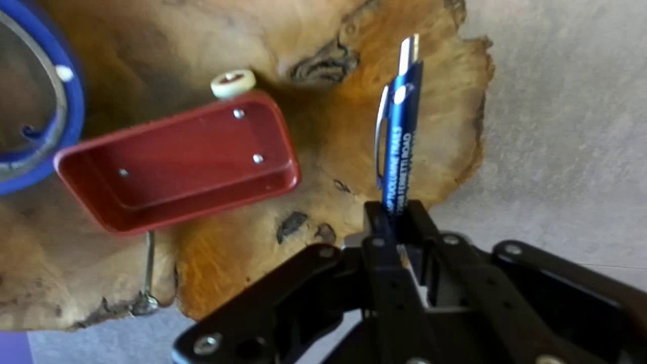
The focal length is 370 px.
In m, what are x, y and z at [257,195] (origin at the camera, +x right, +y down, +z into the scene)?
(-0.033, 0.006, 0.182)

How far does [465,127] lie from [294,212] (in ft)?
0.336

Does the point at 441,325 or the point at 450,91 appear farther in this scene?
the point at 450,91

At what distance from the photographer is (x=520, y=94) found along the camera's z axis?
238 mm

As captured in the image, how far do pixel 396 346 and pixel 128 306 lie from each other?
0.181m

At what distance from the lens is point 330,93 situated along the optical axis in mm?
184

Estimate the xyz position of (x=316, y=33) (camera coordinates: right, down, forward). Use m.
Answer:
(-0.004, -0.067, 0.165)

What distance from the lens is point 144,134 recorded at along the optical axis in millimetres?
168

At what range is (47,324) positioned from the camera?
0.199 metres

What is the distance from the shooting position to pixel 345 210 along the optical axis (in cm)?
21.0

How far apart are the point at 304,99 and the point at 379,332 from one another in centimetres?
13.4

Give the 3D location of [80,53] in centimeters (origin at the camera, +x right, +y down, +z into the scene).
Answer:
(-11.5, -6.1, 17.5)

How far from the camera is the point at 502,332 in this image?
0.078 metres

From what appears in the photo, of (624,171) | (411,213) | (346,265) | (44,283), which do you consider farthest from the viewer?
(624,171)

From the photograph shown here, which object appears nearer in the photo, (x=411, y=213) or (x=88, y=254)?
(x=411, y=213)

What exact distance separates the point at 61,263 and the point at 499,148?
279 mm

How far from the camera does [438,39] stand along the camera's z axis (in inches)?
6.48

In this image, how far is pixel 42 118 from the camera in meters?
0.184

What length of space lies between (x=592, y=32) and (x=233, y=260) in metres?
0.258

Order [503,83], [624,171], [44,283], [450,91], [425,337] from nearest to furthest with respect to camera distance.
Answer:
[425,337], [450,91], [44,283], [503,83], [624,171]

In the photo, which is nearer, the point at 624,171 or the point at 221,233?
the point at 221,233

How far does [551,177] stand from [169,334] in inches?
12.41

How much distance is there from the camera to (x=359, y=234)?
20.2 centimetres
